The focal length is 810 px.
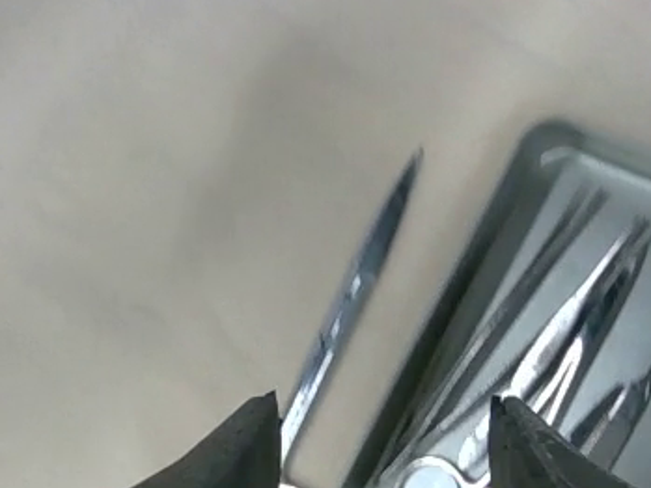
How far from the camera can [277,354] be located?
0.300 m

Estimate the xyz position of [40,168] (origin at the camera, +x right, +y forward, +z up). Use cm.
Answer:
(-12.1, 36.0, 3.1)

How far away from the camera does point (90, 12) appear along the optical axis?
36.9 cm

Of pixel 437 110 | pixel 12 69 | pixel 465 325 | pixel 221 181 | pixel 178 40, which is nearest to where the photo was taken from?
pixel 465 325

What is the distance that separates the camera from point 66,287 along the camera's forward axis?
13.44 inches

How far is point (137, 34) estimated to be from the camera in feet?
1.172

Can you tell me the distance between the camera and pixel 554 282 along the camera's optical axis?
26.9 centimetres

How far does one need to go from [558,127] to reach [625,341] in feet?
0.245

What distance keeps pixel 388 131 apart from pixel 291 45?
0.056 m

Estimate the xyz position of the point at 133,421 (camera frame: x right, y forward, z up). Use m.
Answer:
(-0.074, 0.316, -0.070)

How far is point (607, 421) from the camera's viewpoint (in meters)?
0.252

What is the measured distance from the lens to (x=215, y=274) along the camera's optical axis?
317 millimetres

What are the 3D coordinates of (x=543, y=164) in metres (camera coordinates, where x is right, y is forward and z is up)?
(0.077, 0.280, 0.027)

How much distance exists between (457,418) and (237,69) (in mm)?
165

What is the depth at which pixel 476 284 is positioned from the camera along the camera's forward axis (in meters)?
0.278

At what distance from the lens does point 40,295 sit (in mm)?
345

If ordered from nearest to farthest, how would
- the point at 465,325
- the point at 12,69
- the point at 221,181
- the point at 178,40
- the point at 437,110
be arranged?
1. the point at 465,325
2. the point at 437,110
3. the point at 221,181
4. the point at 178,40
5. the point at 12,69

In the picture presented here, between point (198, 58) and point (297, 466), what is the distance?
17.0 centimetres

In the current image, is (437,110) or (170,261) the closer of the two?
(437,110)

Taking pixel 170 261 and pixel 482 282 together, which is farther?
pixel 170 261

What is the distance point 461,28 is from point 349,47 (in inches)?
1.72

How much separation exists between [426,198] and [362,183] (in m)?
0.026

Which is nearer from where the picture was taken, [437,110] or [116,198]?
[437,110]
